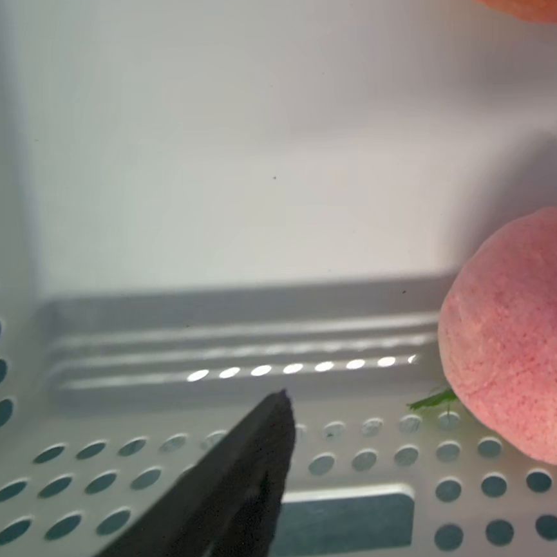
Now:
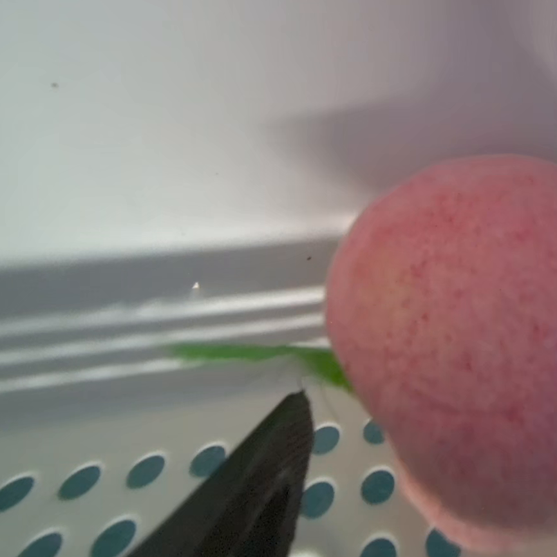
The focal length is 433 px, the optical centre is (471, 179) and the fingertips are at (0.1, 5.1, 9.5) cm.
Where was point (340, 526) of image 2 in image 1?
[422, 472]
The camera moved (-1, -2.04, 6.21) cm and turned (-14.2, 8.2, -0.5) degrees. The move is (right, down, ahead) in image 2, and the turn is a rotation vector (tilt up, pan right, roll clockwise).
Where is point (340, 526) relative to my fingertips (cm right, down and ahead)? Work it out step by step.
Same point in image 1: (422, 472)
Lens distortion: small
Corrected for the turn = (422, 472) rotated by (14.2, -8.2, 0.5) degrees = (366, 340)
Shift in y = 340 − 526 = -186 px
Pixels from centre = 340 − 179 = 161 px
Depth = (focal length × move down − pixels from centre × move ahead) ÷ shift = (433 × (-2.04) − 161 × 6.21) ÷ (-186) = (-883.32 − 999.81) ÷ (-186) = -1883.13 ÷ (-186) = 10.1 cm
Right of the camera ≈ -3.0 cm
Down from the camera ≈ 7.6 cm
From the fingertips = (right, down, depth) − fingertips = (-3.0, 7.6, 10.1) − (0.1, 5.1, 9.5) = (-3.1, 2.5, 0.6) cm
Would the fingertips close on that exact spot? no
